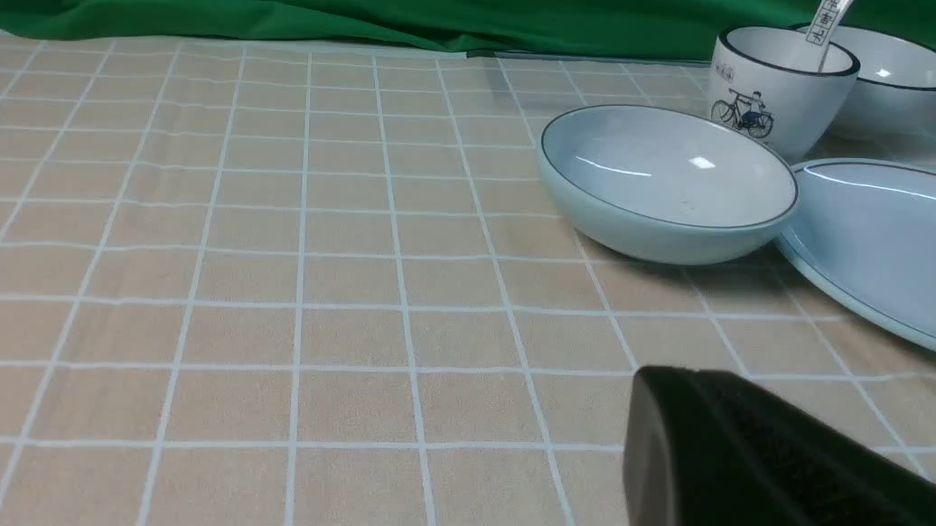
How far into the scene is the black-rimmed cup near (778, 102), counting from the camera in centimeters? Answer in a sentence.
It's roughly 44.7cm from the lens.
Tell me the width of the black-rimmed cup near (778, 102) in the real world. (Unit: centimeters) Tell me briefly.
7.4cm wide.
